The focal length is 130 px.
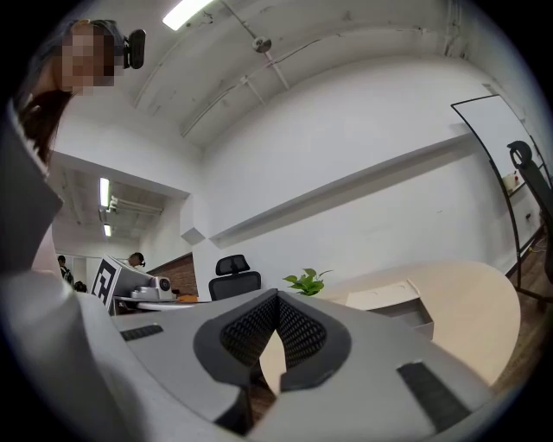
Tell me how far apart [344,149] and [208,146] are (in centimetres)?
214.6

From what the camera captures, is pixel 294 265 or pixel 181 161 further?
pixel 181 161

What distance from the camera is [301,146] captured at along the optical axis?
109.4 cm

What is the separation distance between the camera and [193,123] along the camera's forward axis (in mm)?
1481

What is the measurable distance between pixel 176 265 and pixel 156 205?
192.7 cm

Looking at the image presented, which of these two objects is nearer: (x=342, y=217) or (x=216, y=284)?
(x=342, y=217)

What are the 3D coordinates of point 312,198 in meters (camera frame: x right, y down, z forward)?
(0.304, -0.221, 1.139)

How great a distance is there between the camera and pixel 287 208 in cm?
123.9

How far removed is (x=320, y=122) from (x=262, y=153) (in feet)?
2.200

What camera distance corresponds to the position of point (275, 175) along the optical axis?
1179mm

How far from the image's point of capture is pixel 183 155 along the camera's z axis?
5.228 feet

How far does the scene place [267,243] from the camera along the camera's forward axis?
1.295m

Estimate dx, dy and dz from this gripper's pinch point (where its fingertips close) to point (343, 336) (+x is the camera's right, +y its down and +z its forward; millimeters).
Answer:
(35, -4, -64)

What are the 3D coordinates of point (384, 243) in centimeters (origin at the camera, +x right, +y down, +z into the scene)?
(80.1, 15.4, 82.8)

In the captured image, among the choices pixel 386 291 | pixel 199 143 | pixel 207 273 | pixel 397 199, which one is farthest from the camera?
pixel 199 143

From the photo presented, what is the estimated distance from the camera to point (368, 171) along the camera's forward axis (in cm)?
86.1

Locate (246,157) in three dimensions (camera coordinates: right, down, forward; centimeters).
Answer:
(-36.9, -77.0, 140.2)

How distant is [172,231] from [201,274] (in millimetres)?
1499

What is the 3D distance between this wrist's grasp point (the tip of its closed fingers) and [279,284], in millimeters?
1191

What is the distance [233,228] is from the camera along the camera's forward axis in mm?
1394

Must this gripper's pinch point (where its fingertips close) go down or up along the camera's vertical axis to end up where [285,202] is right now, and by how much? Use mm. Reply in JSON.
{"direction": "up", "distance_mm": 233}

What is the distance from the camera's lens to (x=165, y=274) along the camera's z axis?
2.531m

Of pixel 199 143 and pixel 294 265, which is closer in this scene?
pixel 294 265

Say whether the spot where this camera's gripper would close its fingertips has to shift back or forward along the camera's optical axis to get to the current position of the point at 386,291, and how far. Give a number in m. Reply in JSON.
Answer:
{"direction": "forward", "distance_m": 0.251}

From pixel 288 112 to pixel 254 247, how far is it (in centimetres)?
158.7

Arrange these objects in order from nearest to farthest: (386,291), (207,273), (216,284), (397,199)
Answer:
(386,291) → (397,199) → (216,284) → (207,273)

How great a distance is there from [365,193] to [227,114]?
2102mm
